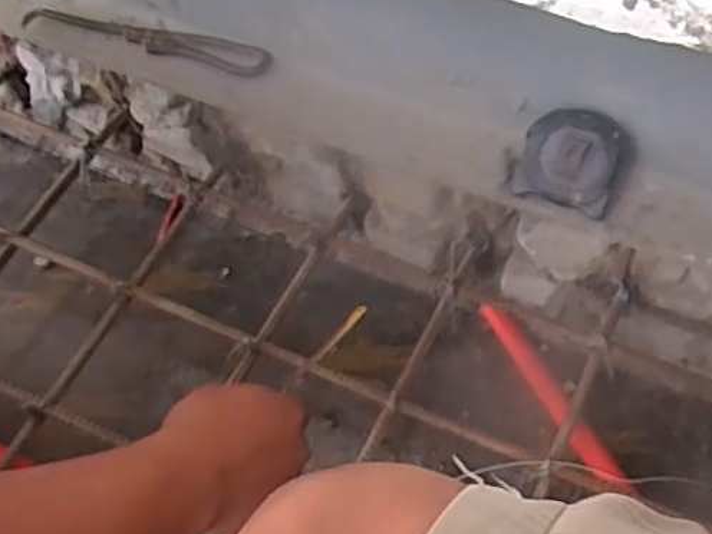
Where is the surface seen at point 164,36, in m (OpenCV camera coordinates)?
(-0.183, -0.223, 0.844)

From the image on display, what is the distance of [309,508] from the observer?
222mm

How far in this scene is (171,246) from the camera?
3.155 ft

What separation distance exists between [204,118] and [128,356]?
11.03 inches

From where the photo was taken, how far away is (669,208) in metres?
0.68

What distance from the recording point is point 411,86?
30.25 inches

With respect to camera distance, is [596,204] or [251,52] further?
[251,52]

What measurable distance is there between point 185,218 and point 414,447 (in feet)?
1.22

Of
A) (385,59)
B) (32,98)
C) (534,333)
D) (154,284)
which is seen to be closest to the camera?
(385,59)

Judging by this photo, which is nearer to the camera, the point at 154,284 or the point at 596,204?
the point at 596,204

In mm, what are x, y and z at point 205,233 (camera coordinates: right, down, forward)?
(-170, -37, 977)

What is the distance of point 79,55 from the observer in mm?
963

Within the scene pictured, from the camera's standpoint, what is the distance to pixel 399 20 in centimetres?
72.6

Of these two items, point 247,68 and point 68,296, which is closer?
point 247,68

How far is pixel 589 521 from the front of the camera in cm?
24.0

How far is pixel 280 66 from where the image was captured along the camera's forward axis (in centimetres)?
82.4

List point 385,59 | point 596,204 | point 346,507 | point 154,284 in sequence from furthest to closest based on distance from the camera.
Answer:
point 154,284, point 385,59, point 596,204, point 346,507

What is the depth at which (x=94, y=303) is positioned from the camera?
983mm

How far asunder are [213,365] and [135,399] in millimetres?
87

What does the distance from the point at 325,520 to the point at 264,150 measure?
2.521 ft

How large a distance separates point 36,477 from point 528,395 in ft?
1.88

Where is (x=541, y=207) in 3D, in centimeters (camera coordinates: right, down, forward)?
(16.1, -5.1, 69.8)

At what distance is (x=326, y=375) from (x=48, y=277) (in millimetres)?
390
